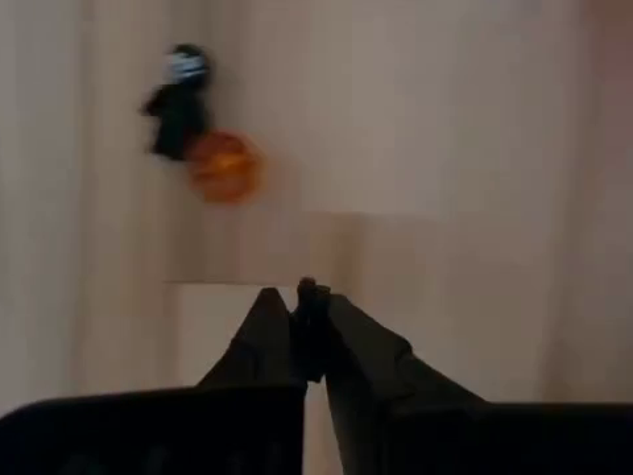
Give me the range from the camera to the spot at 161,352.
It's about 14.4 centimetres away.
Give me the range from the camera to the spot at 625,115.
It's about 14.7 centimetres away.
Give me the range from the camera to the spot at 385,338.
It's about 8.4 centimetres away.
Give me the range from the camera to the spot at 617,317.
It's about 15.6 centimetres away.
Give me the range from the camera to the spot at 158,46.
It's about 13.3 centimetres away.
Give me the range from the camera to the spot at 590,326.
It's about 15.5 centimetres away.
